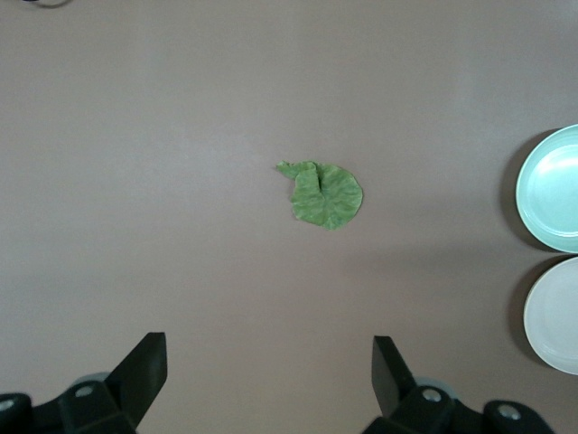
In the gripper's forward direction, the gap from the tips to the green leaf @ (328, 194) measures 42 cm.
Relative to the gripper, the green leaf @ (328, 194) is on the right.
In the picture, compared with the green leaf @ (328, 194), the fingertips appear lower.
